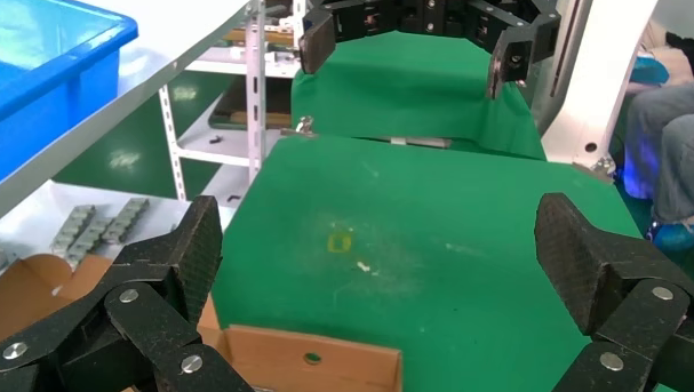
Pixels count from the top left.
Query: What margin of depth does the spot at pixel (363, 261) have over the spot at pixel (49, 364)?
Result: 572 millimeters
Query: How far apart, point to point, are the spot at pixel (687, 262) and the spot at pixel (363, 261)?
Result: 1948 millimeters
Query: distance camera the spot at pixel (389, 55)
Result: 1355 millimeters
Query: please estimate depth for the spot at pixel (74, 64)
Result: 332 millimeters
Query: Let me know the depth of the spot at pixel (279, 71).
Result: 1477 millimeters
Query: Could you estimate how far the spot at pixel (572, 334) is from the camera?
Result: 587 millimeters
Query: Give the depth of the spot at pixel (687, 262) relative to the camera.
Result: 2039 millimeters
